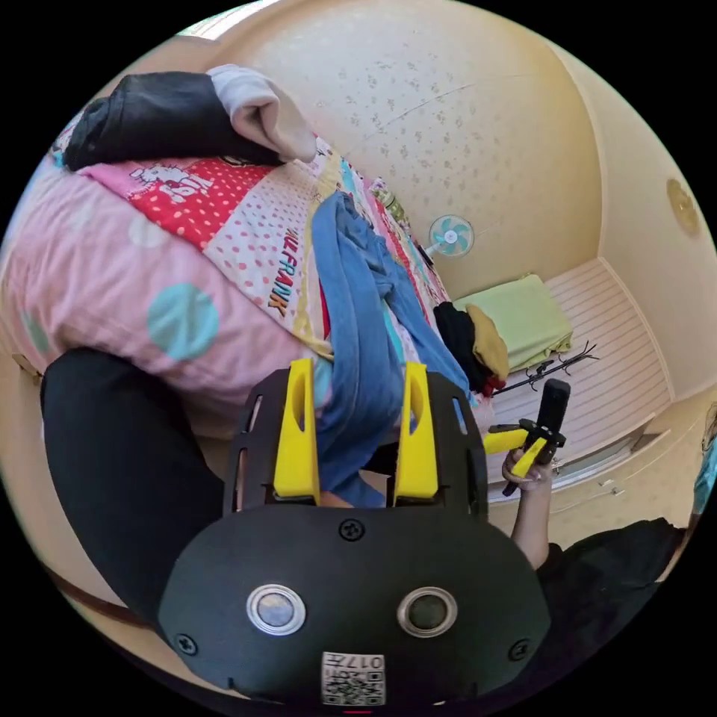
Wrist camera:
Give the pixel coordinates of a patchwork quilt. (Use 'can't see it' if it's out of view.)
(246, 224)

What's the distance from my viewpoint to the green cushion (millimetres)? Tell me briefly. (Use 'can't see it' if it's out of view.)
Somewhere near 1962 millimeters.

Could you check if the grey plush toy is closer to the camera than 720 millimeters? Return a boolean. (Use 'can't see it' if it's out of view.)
can't see it

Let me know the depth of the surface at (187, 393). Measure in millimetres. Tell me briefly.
It's 190 millimeters away.

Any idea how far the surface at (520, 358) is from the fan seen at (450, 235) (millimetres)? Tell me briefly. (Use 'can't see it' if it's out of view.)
roughly 1508 millimeters

